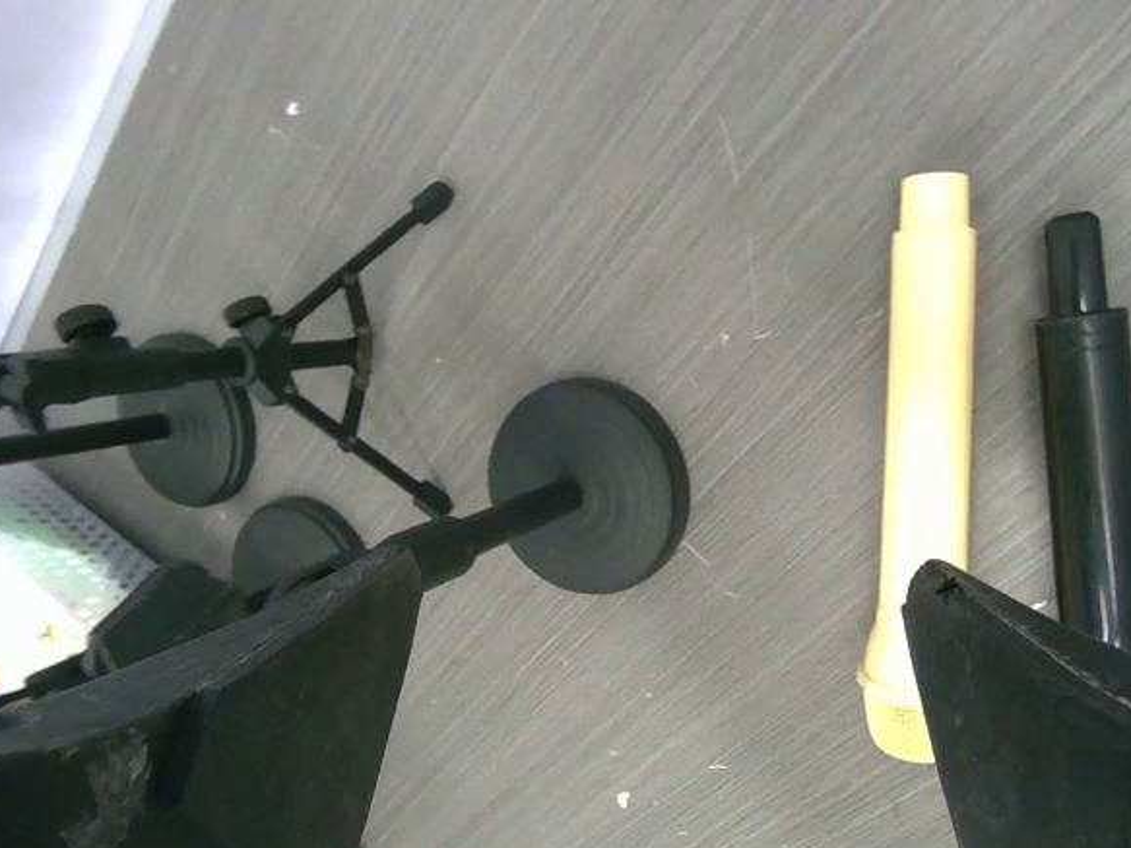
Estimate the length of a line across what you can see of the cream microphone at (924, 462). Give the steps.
Physical size ≈ 23.0 cm
Edges: (901, 759), (948, 173)
Size in pixels = √((948 - 901)² + (759 - 173)²) = 588 px
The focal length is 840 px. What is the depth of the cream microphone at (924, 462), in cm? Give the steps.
Distance = focal length · physical size / size in pixels = 840 · 23.0 / 588 = 32.9 cm
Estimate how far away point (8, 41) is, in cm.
47.5
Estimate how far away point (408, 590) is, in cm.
15.2
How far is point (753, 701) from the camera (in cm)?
41.5
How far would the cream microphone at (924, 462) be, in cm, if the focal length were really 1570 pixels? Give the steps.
Distance = focal length · physical size / size in pixels = 1570 · 23.0 / 588 = 61.4 cm
